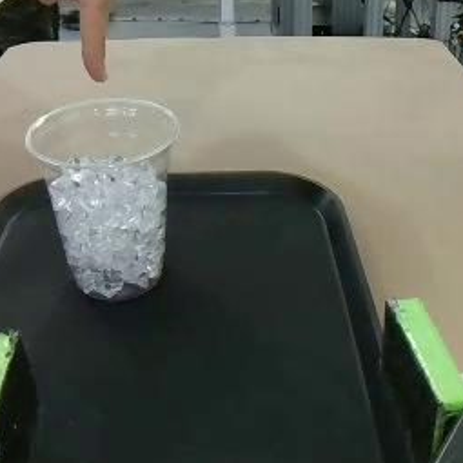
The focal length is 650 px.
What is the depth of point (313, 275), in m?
0.425
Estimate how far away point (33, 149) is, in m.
0.362
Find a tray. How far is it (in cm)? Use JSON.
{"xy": [215, 409], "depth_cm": 32.8}
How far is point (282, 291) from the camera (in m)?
0.411
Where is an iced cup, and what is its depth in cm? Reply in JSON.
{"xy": [113, 236], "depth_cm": 38.3}
